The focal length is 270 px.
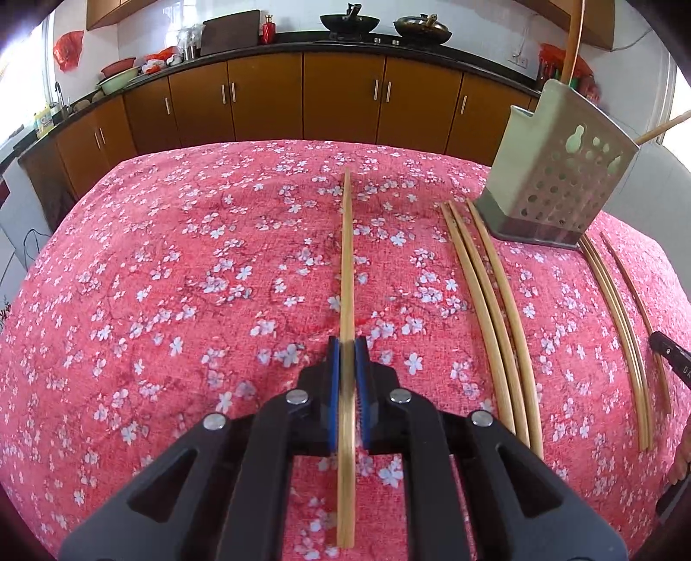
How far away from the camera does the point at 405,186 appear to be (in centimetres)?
22.8

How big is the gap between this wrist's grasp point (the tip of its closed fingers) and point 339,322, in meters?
0.016

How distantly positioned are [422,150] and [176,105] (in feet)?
4.573

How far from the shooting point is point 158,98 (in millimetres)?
944

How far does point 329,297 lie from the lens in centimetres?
14.9

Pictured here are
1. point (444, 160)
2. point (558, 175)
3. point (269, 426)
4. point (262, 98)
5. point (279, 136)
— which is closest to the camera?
point (269, 426)

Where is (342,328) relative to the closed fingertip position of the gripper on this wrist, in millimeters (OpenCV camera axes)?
(0, -11, 2)

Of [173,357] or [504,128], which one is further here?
[504,128]

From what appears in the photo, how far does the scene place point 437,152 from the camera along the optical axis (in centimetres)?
125.0

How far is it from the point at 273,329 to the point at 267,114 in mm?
1364

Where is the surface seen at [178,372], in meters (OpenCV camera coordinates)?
(-0.085, 0.047, 0.111)

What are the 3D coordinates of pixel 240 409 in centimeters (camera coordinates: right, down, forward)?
(-4.7, 5.9, 10.5)

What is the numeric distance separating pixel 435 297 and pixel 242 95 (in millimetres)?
1403

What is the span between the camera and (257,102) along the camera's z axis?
41.64 inches

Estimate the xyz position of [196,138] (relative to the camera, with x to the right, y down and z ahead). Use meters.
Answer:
(-0.850, -0.823, 1.191)

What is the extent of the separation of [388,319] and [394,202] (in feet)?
0.369

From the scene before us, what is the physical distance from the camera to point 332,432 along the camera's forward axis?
0.069m

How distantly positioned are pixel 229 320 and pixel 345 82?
128.5cm

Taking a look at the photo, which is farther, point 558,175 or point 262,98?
point 262,98

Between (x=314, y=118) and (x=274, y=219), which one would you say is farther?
(x=314, y=118)

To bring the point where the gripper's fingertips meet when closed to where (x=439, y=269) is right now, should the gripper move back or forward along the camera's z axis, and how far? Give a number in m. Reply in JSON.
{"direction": "forward", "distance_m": 0.038}

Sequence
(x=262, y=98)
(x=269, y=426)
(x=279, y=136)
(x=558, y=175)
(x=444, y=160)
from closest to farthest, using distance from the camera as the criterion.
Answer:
(x=269, y=426)
(x=558, y=175)
(x=444, y=160)
(x=262, y=98)
(x=279, y=136)

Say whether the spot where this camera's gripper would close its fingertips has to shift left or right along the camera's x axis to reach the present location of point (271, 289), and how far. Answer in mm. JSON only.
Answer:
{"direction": "left", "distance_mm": 41}

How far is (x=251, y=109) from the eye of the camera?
1.090 meters

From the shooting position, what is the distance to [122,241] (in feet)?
0.546

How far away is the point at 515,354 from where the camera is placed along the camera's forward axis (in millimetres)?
131

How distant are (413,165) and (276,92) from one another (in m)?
1.177
